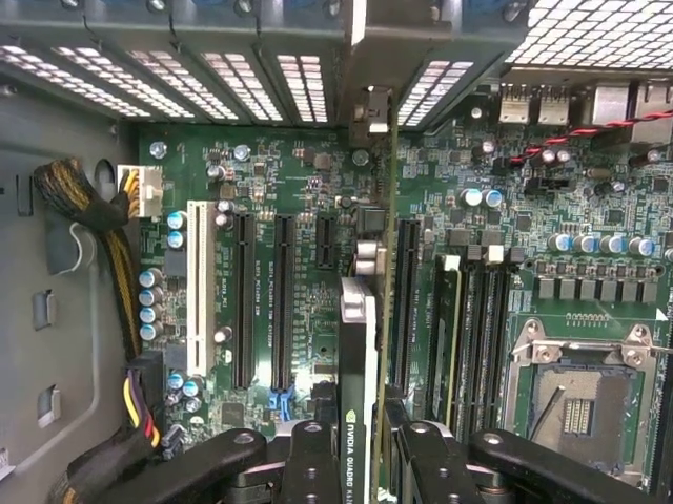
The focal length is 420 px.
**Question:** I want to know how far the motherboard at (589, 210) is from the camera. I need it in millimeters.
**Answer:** Around 205 millimeters.

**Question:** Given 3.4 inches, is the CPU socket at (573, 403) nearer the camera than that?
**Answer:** Nope.

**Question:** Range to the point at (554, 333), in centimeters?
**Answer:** Around 21.3 centimeters.

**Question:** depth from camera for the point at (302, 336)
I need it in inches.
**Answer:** Around 8.4 inches.

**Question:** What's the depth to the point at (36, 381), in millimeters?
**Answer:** Around 152 millimeters.

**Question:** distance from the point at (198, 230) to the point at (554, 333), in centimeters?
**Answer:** Around 18.7 centimeters.

